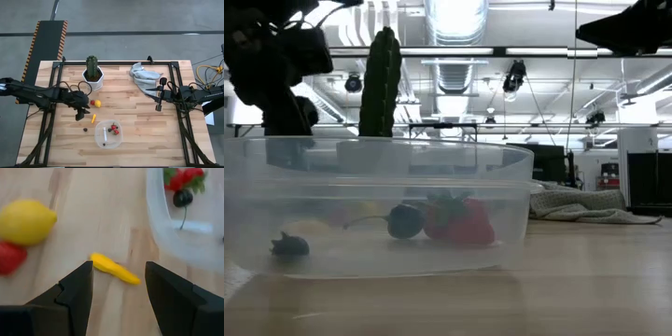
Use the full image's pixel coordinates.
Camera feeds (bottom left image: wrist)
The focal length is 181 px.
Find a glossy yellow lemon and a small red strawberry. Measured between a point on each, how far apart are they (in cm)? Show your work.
Glossy yellow lemon: at (24, 222), depth ~ 17.5 cm
Small red strawberry: at (5, 257), depth ~ 17.6 cm
Gap across the image ~ 4.0 cm
Depth gap = 17.6 - 17.5 = 0.1 cm
Distance = sqrt(gap across the image**2 + depth gap**2) = sqrt(4.0**2 + 0.1**2) = 4.0 cm
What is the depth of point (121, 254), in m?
0.22
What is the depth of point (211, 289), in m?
0.25
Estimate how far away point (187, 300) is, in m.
0.06
